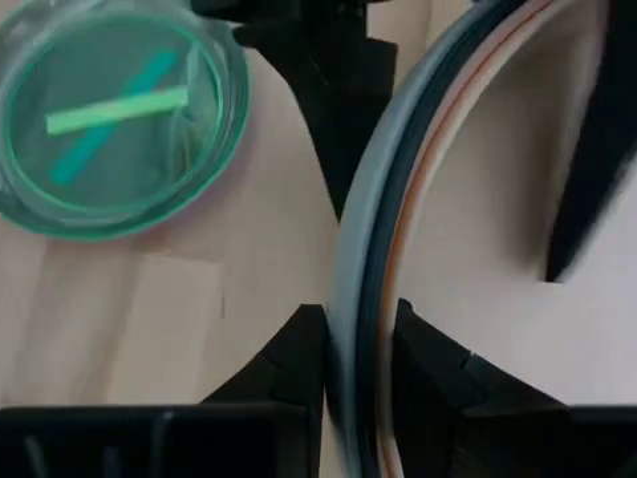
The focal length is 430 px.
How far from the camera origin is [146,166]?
22.8 cm

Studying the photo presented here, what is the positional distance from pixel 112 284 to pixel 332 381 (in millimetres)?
168

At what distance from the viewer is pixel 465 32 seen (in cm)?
8.6

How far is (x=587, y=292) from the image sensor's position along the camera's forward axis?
208 mm

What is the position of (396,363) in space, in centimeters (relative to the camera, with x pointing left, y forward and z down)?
(-1.6, 8.8, 2.5)

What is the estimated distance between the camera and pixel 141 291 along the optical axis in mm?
213

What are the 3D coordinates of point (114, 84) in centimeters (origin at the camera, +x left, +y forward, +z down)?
(11.5, 24.1, -8.7)

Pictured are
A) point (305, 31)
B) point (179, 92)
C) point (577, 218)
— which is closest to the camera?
point (577, 218)

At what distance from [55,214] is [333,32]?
0.172 meters

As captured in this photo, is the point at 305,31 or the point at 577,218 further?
the point at 305,31

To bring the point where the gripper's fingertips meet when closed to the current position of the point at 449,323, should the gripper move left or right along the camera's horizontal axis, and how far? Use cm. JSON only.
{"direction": "right", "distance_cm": 5.2}

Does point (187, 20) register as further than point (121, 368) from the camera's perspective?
Yes

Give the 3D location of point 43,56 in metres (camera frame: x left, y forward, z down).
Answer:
(0.159, 0.247, -0.105)

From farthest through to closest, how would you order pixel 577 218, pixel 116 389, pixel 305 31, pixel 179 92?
pixel 179 92 → pixel 116 389 → pixel 305 31 → pixel 577 218

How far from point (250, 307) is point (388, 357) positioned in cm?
13.5

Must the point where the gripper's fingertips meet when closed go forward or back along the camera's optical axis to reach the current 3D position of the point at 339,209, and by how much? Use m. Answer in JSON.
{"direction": "forward", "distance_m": 0.035}

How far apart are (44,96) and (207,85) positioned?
0.092 metres

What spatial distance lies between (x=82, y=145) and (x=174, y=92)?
0.057 meters

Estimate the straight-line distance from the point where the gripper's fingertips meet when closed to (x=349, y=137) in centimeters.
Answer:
6.0

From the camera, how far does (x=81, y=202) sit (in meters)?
0.223

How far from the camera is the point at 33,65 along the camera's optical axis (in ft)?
0.804

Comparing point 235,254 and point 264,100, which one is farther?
point 264,100

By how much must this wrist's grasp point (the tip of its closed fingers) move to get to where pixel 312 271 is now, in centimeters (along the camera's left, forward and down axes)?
(1.3, 10.5, -0.3)

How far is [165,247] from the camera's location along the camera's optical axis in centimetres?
21.8

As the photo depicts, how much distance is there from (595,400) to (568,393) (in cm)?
1.2

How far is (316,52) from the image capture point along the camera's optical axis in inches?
5.07

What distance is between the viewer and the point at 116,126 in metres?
0.235
